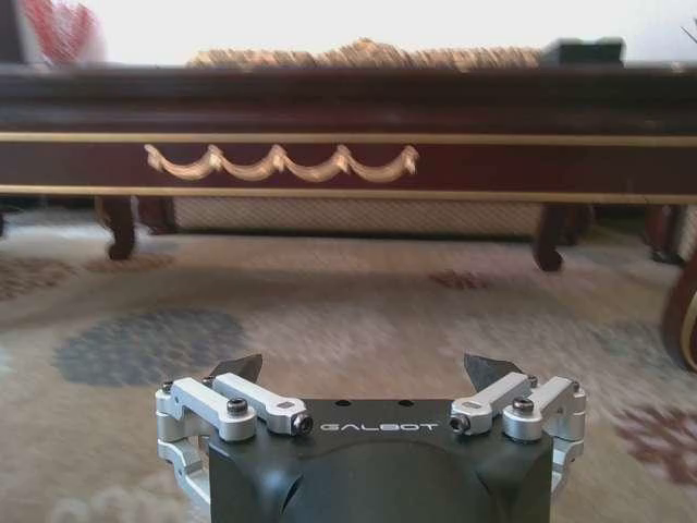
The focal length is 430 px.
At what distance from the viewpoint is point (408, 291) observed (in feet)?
3.995

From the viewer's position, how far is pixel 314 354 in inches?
32.76

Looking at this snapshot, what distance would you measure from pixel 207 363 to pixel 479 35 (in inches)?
99.96

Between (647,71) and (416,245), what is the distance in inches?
49.00

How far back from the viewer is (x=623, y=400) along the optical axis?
0.681 metres

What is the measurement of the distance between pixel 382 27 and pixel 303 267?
182.6 cm

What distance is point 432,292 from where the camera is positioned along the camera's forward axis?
120.8 centimetres

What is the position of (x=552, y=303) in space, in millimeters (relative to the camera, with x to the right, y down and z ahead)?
(559, 105, 1132)

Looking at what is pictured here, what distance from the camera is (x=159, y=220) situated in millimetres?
1956

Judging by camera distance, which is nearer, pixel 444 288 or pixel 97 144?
pixel 97 144

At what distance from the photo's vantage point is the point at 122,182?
75.4 cm

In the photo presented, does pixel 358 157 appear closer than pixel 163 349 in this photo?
Yes

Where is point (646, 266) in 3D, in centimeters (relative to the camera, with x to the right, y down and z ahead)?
(109.8, 0.8, 152.8)

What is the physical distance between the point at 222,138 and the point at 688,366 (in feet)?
3.029

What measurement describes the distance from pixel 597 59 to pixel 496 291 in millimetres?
631

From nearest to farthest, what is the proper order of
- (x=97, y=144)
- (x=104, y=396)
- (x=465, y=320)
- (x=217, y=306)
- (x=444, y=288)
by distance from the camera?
(x=104, y=396) → (x=97, y=144) → (x=465, y=320) → (x=217, y=306) → (x=444, y=288)

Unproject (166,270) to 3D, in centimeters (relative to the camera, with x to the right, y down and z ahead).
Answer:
(-58.2, 2.2, 140.5)

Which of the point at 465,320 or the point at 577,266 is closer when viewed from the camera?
the point at 465,320

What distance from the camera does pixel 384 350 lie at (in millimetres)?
851

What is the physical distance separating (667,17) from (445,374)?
2821 millimetres

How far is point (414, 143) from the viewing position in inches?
27.48

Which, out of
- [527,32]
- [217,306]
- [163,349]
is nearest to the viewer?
[163,349]

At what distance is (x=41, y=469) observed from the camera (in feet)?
1.716
